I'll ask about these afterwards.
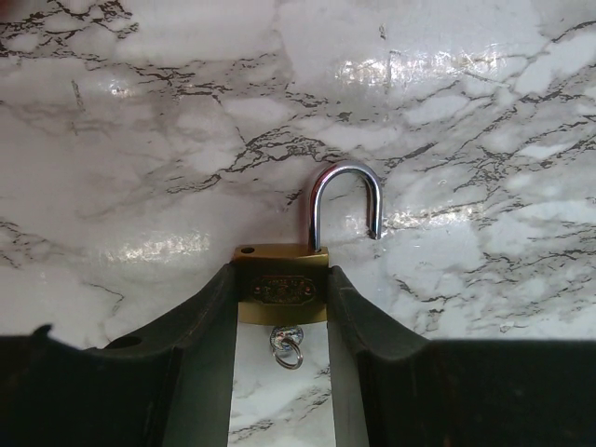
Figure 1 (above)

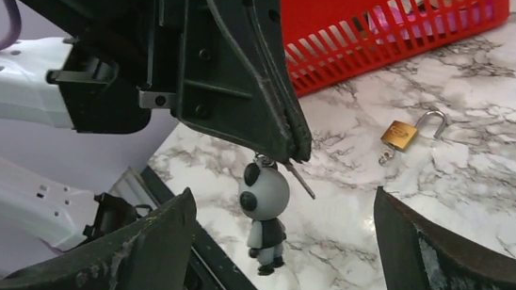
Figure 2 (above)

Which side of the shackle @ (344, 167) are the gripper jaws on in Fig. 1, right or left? left
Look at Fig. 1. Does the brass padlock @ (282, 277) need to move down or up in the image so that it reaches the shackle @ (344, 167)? up
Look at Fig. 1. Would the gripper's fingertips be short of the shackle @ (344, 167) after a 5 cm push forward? no
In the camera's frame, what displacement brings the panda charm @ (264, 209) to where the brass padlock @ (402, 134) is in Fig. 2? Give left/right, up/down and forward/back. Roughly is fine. right 14 cm / up 5 cm / forward 27 cm
